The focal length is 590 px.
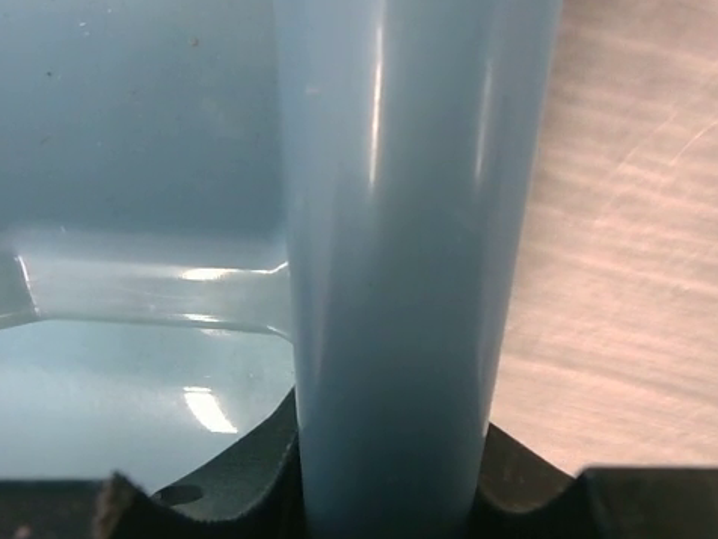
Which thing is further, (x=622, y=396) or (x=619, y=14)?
(x=622, y=396)

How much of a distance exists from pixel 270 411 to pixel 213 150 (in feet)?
0.261

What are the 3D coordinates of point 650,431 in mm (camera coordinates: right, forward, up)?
(89, 172, -49)

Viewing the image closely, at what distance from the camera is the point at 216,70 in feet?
0.435

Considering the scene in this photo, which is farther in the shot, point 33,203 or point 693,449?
point 693,449

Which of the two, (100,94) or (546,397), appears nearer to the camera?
(100,94)

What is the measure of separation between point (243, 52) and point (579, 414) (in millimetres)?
134

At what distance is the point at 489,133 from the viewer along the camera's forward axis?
5.2cm

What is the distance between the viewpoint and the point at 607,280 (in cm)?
15.0

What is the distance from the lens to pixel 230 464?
0.285 feet

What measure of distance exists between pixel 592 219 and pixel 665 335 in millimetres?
42

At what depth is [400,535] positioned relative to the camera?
73 mm

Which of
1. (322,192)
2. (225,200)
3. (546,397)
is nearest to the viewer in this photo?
(322,192)

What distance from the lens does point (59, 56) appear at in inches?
5.32

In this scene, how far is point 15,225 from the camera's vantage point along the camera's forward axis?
156 millimetres

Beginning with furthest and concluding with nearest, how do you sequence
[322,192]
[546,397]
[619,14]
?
1. [546,397]
2. [619,14]
3. [322,192]

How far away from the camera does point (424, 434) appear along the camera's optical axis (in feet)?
0.220

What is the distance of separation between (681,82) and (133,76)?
0.119 m

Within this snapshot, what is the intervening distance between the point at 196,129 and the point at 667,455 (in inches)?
6.50

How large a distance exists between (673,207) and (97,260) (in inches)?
5.75

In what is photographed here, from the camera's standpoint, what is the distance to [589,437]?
0.577 feet

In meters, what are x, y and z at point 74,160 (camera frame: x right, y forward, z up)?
(-0.067, 0.146, 0.026)

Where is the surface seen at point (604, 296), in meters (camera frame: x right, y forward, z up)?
(0.065, 0.152, -0.007)
